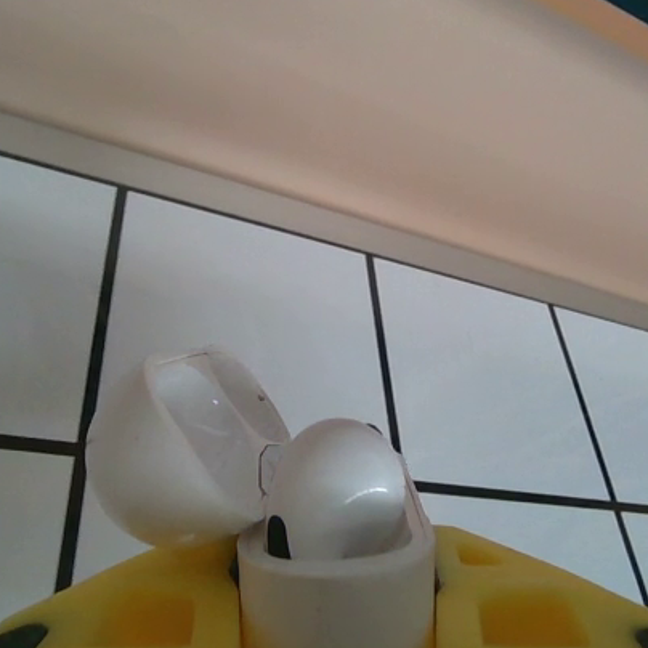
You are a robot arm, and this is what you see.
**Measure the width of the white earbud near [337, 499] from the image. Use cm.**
1.5 cm

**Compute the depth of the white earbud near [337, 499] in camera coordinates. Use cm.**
6.6 cm

